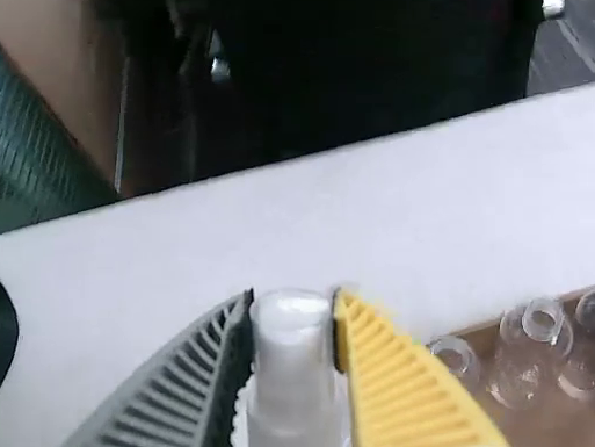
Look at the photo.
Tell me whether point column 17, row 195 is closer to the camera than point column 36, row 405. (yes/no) No.
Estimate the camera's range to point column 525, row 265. It's roughly 17.3 in from the lens.
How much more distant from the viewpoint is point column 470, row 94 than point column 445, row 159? About 10.9 in.
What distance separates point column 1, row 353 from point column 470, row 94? About 26.9 in.
